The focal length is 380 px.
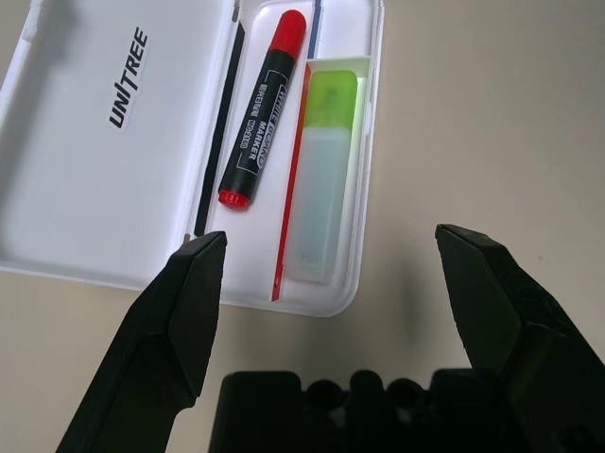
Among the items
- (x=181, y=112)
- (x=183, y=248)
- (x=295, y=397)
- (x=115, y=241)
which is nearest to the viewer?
(x=295, y=397)

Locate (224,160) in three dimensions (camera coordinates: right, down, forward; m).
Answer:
(-0.043, -0.037, 0.207)

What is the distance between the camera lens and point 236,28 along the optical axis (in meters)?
0.227

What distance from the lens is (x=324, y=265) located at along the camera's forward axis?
0.180m

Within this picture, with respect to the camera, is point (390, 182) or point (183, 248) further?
point (390, 182)

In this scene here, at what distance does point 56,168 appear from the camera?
0.154 meters

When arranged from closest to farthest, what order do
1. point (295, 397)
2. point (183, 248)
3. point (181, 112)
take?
1. point (295, 397)
2. point (183, 248)
3. point (181, 112)

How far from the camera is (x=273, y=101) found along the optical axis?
0.676 ft

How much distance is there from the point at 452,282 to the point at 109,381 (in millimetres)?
91

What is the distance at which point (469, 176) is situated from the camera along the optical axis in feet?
0.606

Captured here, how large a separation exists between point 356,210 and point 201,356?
4.51 inches

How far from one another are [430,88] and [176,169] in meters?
0.144

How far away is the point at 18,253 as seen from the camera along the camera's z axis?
142 mm

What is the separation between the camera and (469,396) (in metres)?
0.060

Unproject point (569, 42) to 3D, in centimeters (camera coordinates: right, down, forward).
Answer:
(13.8, -9.6, 19.2)

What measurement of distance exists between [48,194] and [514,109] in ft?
0.722

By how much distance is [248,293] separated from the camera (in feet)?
0.613

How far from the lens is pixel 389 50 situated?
0.215 metres

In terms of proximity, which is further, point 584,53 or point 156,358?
point 584,53

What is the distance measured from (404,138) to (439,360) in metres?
0.112

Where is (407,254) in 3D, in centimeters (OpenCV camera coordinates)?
(5.1, 1.3, 18.1)

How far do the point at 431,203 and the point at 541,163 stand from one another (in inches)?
2.16

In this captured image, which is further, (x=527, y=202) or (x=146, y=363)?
(x=527, y=202)
